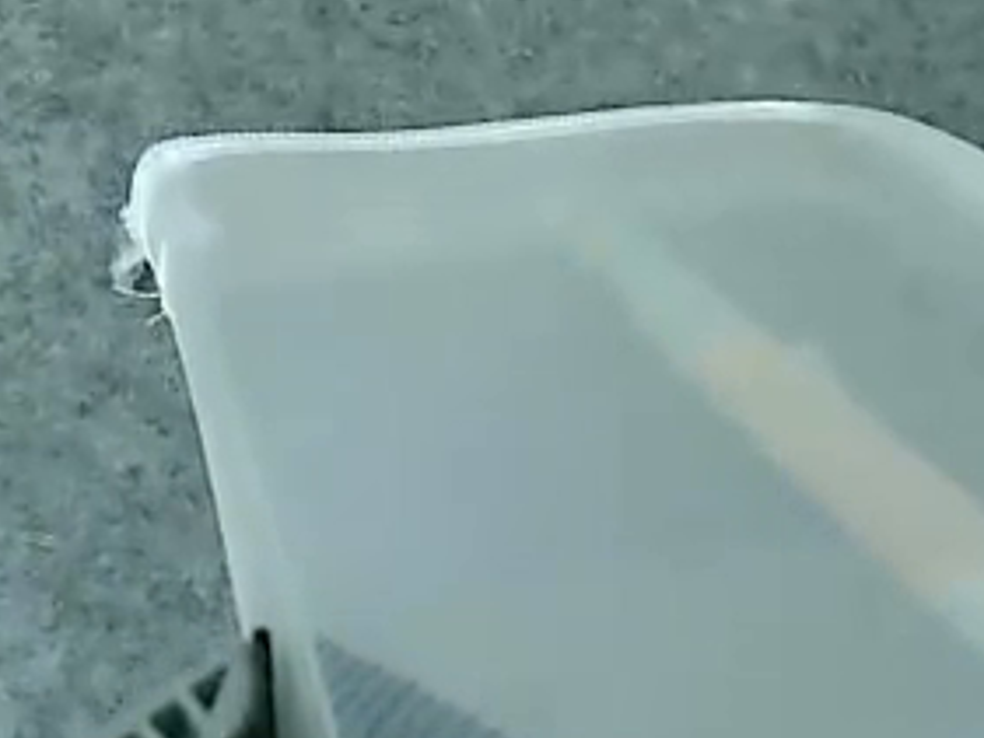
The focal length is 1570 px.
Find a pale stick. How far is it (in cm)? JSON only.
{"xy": [866, 494], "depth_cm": 19.1}
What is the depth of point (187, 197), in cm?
18.9
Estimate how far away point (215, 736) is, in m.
0.10
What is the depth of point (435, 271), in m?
0.19
